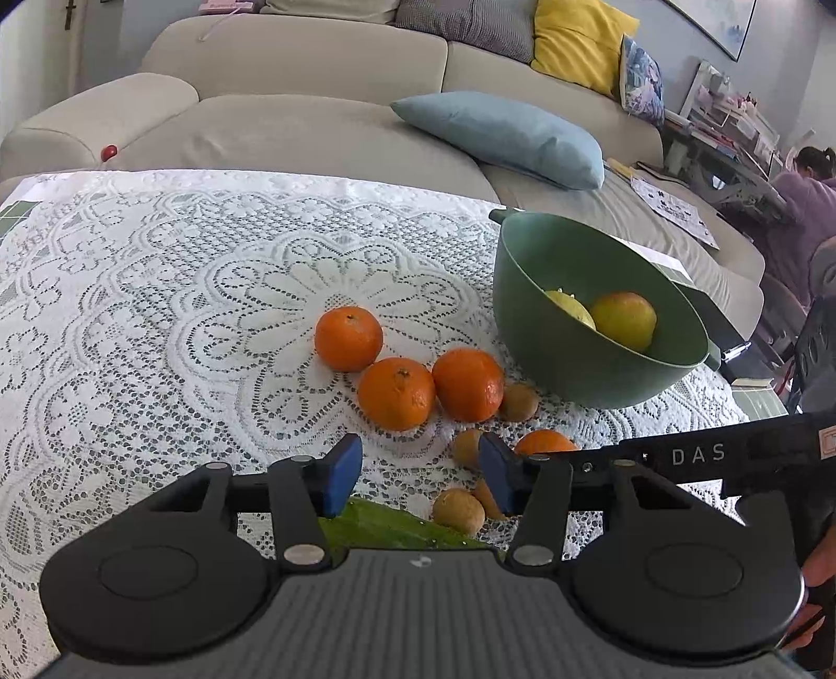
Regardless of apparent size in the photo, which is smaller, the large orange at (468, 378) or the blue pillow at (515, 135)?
large orange
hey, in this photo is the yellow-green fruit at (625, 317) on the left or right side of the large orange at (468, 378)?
right
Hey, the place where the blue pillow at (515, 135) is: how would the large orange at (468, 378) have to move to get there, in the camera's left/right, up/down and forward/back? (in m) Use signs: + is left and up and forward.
[-0.156, +0.428, +0.433]
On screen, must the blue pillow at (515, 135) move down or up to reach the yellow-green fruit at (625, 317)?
down
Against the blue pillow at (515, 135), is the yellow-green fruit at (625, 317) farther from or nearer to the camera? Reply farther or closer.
closer
